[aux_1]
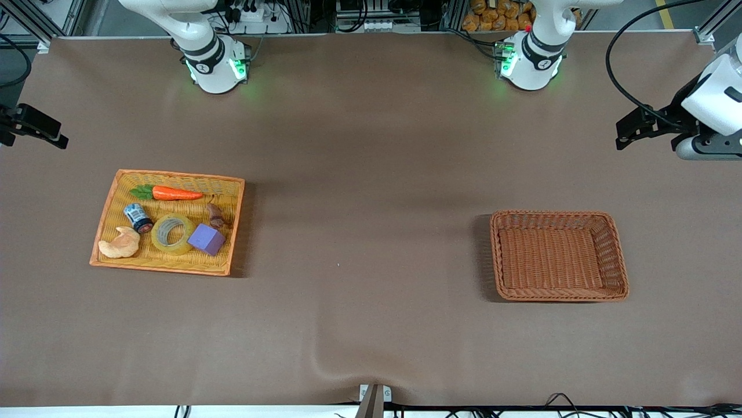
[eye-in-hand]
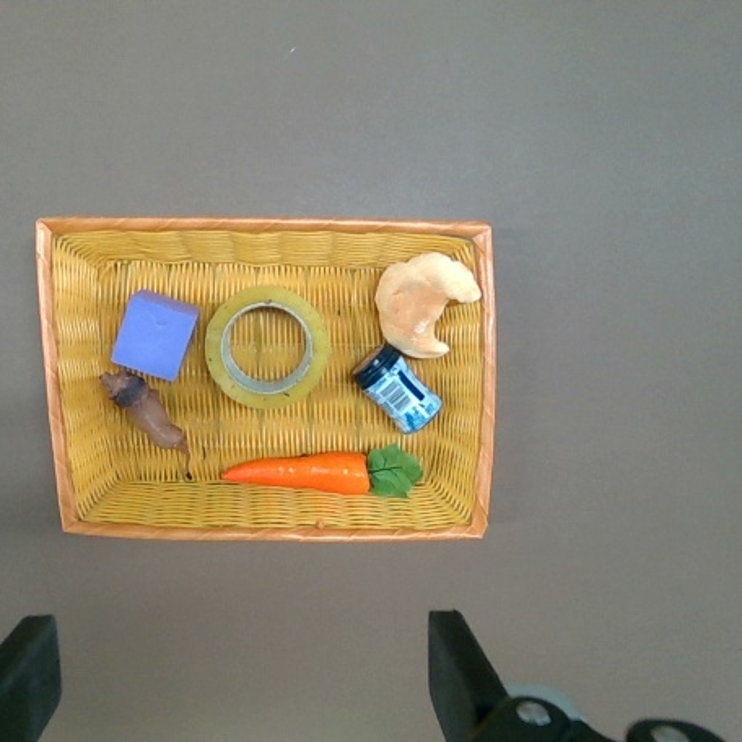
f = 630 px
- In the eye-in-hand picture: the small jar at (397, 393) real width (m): 0.044
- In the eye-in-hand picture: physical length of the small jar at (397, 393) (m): 0.081
